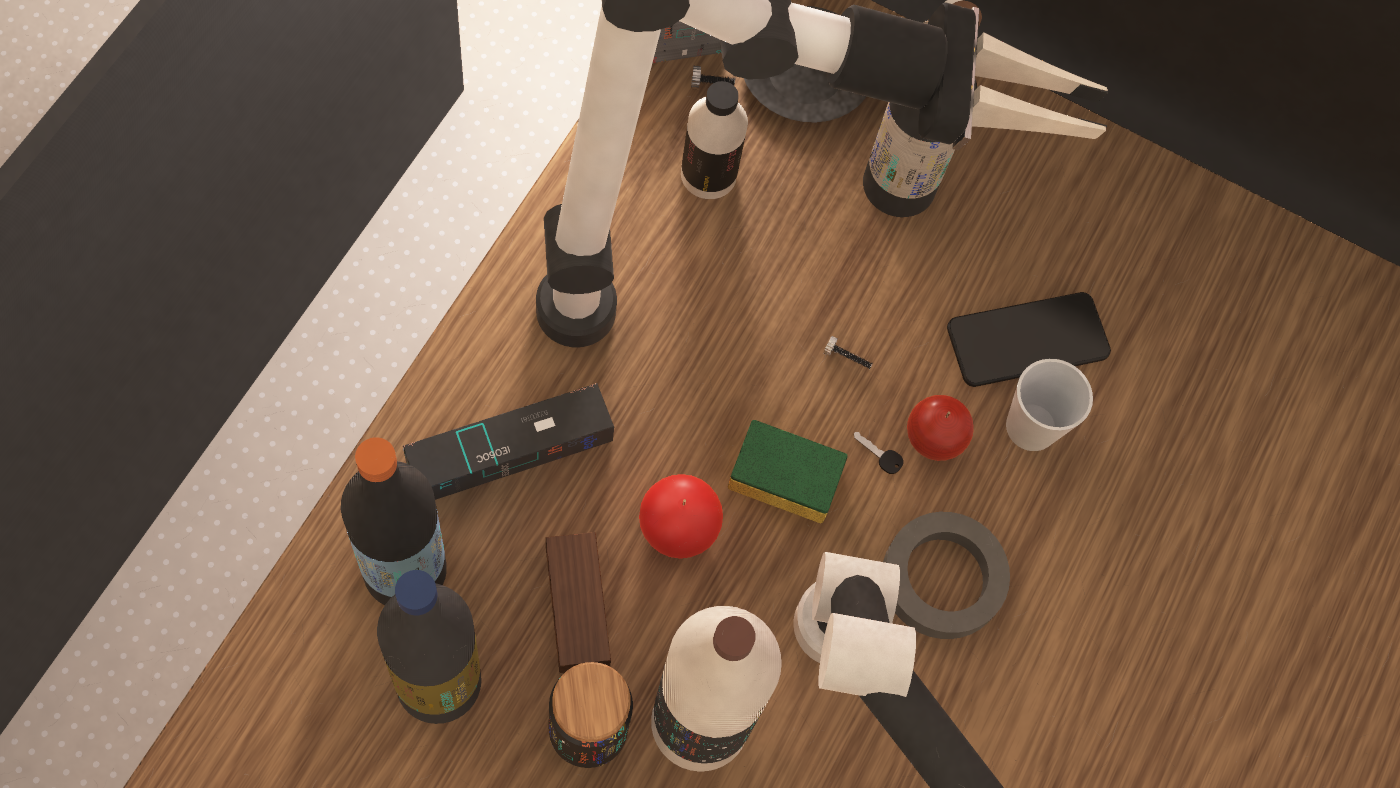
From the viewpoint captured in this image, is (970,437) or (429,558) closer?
(429,558)

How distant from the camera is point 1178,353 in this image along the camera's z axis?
1744 millimetres

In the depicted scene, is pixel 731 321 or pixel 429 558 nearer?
pixel 429 558

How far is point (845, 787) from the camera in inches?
61.20

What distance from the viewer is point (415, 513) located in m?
1.401

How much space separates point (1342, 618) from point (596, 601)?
0.705 m

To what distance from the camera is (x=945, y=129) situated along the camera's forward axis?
4.515 ft

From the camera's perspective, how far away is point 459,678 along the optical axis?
1.427 metres

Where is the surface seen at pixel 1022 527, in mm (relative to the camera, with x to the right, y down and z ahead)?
(306, 127, 1661)

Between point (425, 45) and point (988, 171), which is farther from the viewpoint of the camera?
point (425, 45)

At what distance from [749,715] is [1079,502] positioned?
0.482m

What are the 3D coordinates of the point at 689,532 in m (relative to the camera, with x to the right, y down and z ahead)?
(-0.009, 0.124, 1.565)

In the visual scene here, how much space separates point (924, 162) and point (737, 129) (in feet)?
0.596

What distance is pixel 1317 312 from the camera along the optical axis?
177.4cm

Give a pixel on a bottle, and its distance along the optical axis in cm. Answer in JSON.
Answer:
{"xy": [430, 649], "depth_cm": 135.2}

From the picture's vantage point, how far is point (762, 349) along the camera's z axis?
67.25 inches

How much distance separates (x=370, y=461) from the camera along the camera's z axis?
131.6 centimetres

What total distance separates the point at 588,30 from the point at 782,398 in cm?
109.0
